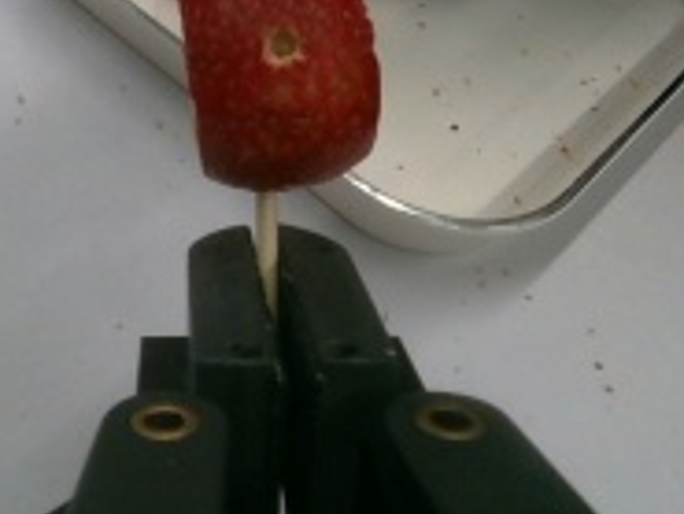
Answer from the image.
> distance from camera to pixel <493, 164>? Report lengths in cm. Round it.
approx. 19cm
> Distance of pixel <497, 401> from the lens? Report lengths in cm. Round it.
approx. 15cm
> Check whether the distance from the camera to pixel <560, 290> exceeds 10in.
no
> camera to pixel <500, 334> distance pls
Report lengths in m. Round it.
approx. 0.16m
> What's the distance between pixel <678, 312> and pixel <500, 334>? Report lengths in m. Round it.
approx. 0.04m
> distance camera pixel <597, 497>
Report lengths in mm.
approx. 150mm
